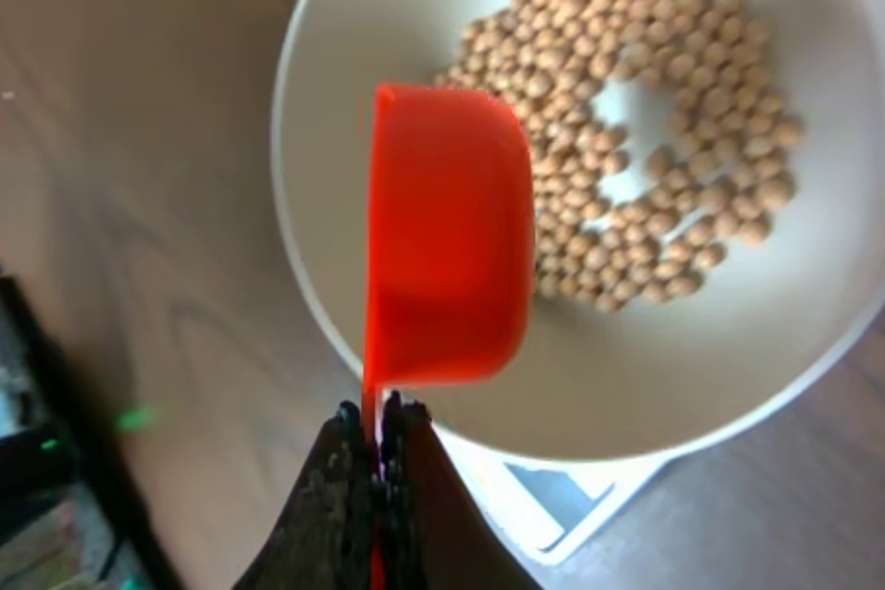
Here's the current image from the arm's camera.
* **less depth (the scoop at 452,170 vs the bowl):** the scoop
* **straight-line distance the scoop at 452,170 to the bowl at 633,383:** 4 inches
* **longest extent of the scoop at 452,170:** 2 inches
